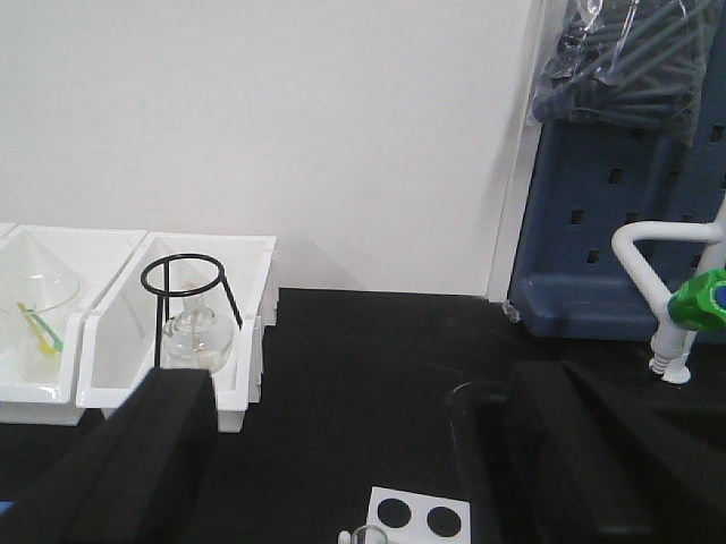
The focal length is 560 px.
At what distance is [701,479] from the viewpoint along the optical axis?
72mm

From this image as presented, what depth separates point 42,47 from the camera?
0.64 metres

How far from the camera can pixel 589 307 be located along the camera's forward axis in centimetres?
69.5

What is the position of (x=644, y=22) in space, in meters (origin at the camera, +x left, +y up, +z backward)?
(-0.273, 0.227, -0.547)

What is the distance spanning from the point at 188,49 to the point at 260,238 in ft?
0.76

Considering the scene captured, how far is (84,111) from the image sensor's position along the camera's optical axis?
677 mm

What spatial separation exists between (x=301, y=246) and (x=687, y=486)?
707mm

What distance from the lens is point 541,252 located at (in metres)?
0.73

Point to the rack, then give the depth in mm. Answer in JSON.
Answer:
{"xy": [419, 516], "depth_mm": 383}

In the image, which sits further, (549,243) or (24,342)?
(549,243)

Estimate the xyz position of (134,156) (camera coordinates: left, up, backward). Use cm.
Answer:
(28.6, 12.3, -70.4)

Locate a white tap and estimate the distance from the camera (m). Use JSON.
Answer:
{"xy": [665, 295], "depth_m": 0.462}

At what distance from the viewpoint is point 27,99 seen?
26.39 inches

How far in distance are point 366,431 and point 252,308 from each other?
0.556 ft

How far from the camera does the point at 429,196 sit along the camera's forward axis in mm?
727

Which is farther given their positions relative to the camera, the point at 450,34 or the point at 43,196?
the point at 43,196

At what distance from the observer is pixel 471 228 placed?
74.8 cm

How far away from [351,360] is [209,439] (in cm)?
56.1
